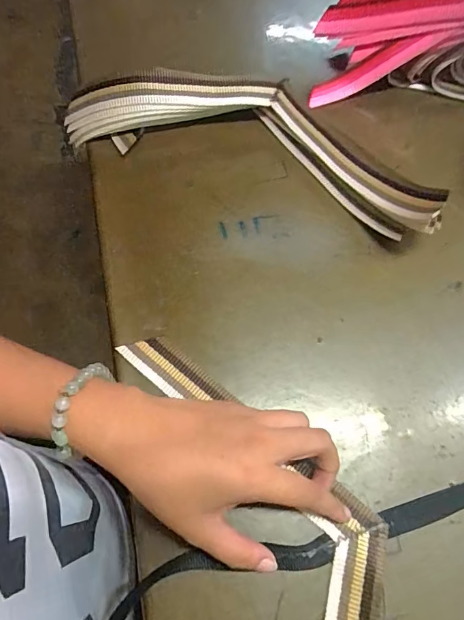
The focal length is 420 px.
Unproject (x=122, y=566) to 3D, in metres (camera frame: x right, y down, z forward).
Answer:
(-0.083, 0.195, 0.317)

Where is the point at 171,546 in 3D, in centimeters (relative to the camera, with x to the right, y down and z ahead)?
(-3.9, 15.2, 26.7)

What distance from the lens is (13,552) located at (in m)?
0.175

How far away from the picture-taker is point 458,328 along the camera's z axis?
1.095ft

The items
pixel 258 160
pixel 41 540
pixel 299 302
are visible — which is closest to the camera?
pixel 41 540

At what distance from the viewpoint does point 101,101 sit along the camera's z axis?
37.4 cm

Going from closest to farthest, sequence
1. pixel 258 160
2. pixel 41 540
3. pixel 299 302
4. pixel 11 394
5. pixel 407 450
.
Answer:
1. pixel 41 540
2. pixel 11 394
3. pixel 407 450
4. pixel 299 302
5. pixel 258 160

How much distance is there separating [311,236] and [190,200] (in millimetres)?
112

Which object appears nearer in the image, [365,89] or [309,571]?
[309,571]

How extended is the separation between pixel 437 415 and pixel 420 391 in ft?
0.066

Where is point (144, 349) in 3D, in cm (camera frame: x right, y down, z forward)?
(-6.6, 3.0, 31.4)

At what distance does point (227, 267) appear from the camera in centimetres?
34.8

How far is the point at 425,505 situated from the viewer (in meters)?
0.280

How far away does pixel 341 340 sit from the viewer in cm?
32.7

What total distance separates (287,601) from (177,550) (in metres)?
0.075

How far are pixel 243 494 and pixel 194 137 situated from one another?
322 mm

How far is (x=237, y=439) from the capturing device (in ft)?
0.794

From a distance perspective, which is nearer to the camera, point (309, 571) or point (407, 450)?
point (309, 571)

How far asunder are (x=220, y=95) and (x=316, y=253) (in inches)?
6.84

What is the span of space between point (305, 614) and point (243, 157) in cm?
35.8

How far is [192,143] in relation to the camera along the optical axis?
0.400 metres

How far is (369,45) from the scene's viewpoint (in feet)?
1.338

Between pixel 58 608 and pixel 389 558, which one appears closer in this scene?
pixel 58 608
